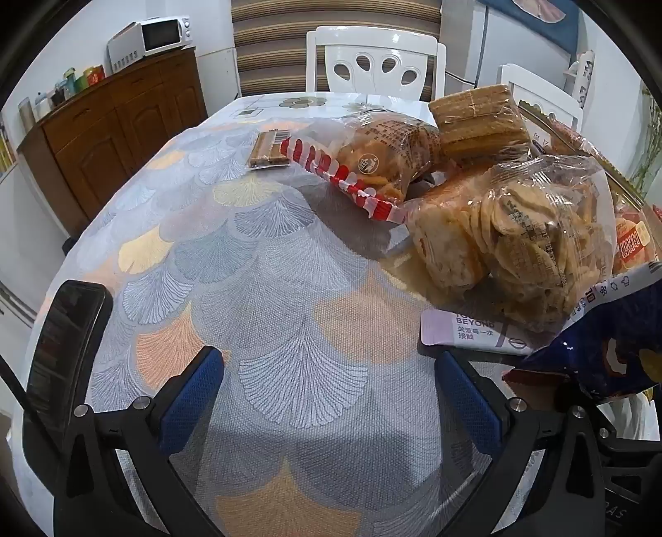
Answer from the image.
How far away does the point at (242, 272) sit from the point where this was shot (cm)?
Approx. 13.7 centimeters.
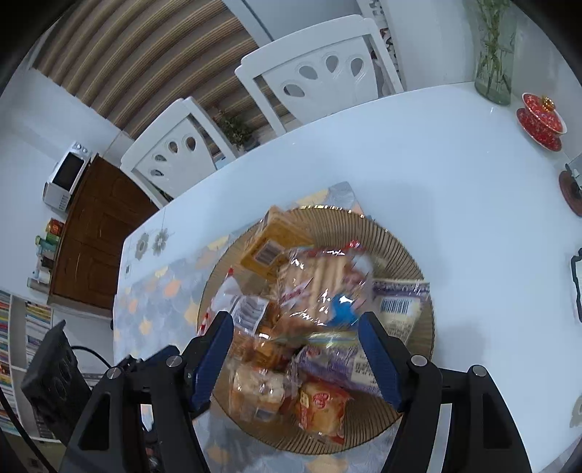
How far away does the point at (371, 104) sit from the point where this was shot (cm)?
Approx. 36.3 centimeters.
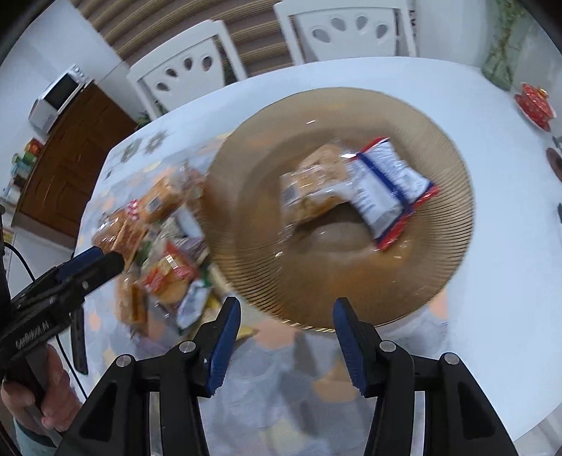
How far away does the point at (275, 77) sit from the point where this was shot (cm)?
Approx. 42.5 centimeters.
